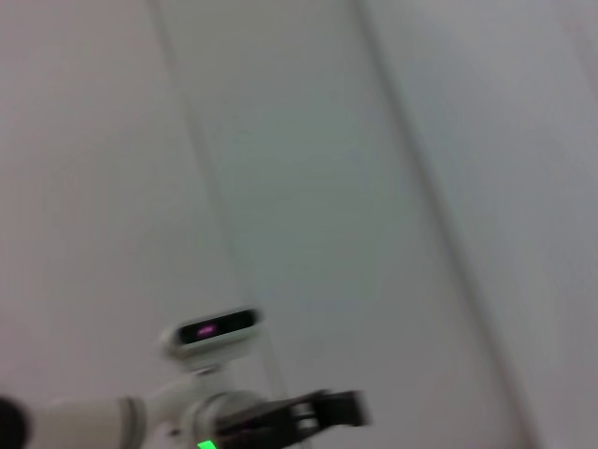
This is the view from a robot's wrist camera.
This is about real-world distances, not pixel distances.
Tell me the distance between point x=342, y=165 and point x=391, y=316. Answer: 28.5 cm
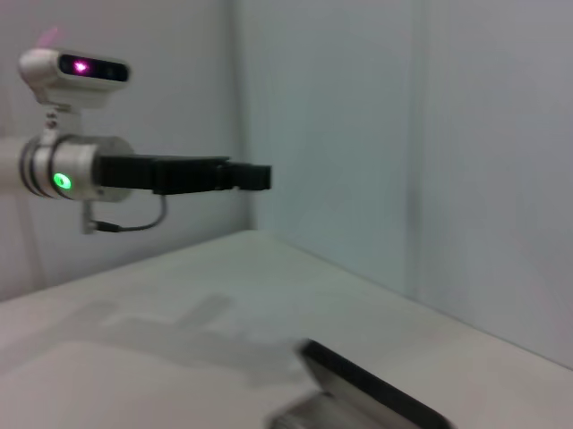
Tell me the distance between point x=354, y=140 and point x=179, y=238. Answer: 42.6 cm
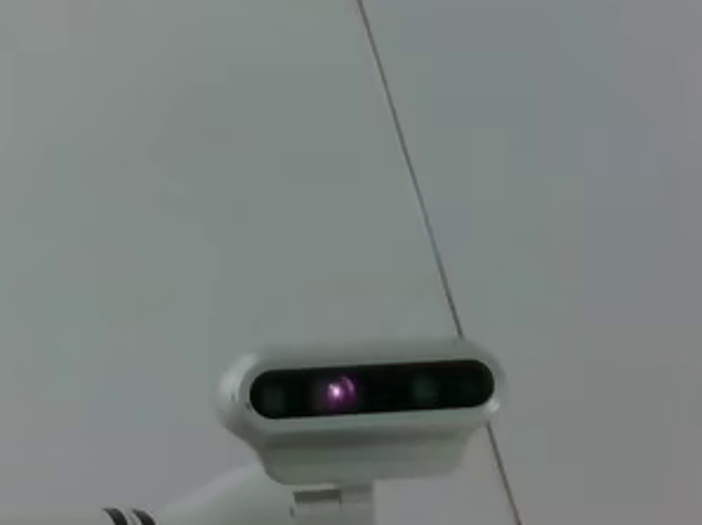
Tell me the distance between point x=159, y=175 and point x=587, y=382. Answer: 29.9 cm
